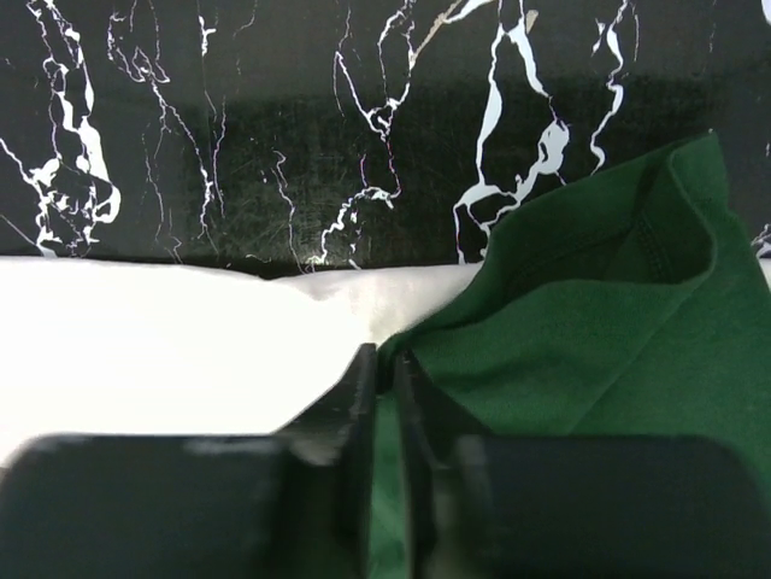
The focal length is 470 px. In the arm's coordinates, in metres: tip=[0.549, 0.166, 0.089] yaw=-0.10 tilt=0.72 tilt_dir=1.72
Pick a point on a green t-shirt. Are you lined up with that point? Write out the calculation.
Green t-shirt: pixel (614, 313)
Going straight down, the gripper lands at: (415, 314)
Gap right in the image ≈ 0.078 m
Gap up in the image ≈ 0.007 m
Image right, in the arm's axes = (cos(yaw), sin(yaw)) = (cos(-0.10), sin(-0.10)) = (0.995, -0.100)
Image up, in the arm's axes = (-sin(yaw), cos(yaw)) = (0.100, 0.995)
Move = gap right × image right + gap up × image up = 0.078 × (0.995, -0.100) + 0.007 × (0.100, 0.995) = (0.078, -0.001) m
New position = tip + move = (0.549, 0.166) + (0.078, -0.001) = (0.627, 0.165) m
Distance to move = √(0.078² + (-0.001)²) = 0.078 m
Lined up (within 0.02 m)? 0.078 ≥ 0.02, so no
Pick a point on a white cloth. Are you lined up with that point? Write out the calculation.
White cloth: pixel (116, 349)
Going straight down, the gripper lands at: (415, 314)
Gap right in the image ≈ -0.168 m
Gap up in the image ≈ -0.029 m
Image right, in the arm's axes = (cos(yaw), sin(yaw)) = (cos(-0.10), sin(-0.10)) = (0.995, -0.100)
Image up, in the arm's axes = (-sin(yaw), cos(yaw)) = (0.100, 0.995)
Move = gap right × image right + gap up × image up = -0.168 × (0.995, -0.100) + (-0.029) × (0.100, 0.995) = (-0.170, -0.012) m
New position = tip + move = (0.549, 0.166) + (-0.170, -0.012) = (0.379, 0.154) m
Distance to move = √((-0.170)² + (-0.012)²) = 0.170 m
Lined up (within 0.02 m)? 0.170 ≥ 0.02, so no
